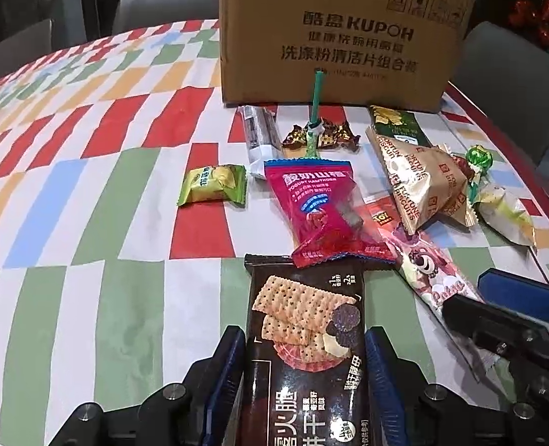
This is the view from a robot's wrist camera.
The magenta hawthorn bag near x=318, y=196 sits 16 centimetres from the camera.
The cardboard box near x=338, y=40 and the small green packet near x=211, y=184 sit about 17 centimetres from each other.
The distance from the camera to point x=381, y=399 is 8 centimetres.
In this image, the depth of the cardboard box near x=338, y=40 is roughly 23 centimetres.
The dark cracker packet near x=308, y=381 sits 10 centimetres from the camera.
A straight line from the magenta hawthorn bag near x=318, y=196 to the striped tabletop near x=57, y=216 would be 18 centimetres long.
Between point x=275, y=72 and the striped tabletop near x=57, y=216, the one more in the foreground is the striped tabletop near x=57, y=216.
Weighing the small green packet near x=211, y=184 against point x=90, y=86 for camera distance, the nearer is the small green packet near x=211, y=184.
